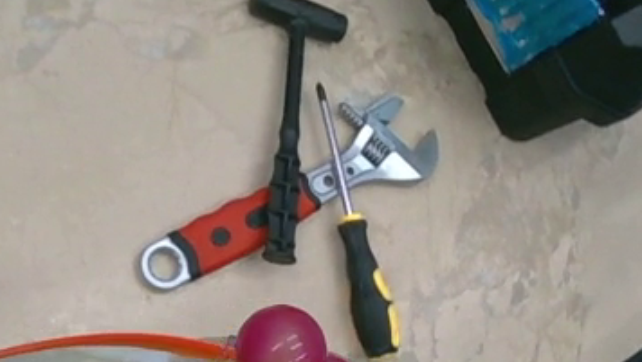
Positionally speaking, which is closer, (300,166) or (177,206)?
(177,206)

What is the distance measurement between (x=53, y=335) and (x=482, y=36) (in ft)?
1.294

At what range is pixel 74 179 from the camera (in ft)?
1.577

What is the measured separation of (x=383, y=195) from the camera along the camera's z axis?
1.923 feet

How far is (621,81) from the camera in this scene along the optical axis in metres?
0.549

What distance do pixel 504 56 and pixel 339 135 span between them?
0.134 metres

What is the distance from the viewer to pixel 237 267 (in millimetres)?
512

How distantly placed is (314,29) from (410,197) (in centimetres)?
14.3

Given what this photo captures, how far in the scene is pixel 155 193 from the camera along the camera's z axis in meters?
0.503

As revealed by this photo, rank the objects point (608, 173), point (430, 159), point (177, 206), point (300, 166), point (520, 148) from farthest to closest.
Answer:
point (608, 173) > point (520, 148) > point (430, 159) > point (300, 166) > point (177, 206)

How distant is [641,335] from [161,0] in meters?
0.486

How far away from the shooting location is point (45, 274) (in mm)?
454

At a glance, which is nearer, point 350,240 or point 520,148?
point 350,240

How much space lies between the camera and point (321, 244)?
0.547m

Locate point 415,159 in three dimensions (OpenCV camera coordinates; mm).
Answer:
(71, -15, 594)

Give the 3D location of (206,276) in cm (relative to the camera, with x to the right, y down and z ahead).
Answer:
(-7.4, 6.2, 50.1)

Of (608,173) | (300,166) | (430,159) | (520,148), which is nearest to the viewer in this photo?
(300,166)

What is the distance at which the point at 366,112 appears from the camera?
1.929ft

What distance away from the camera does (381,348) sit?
1.706 feet

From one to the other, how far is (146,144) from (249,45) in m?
0.113

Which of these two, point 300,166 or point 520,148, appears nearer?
point 300,166

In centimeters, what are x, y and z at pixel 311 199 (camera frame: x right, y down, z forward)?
(-0.7, 1.3, 54.0)

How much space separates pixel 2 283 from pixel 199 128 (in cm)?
16.4
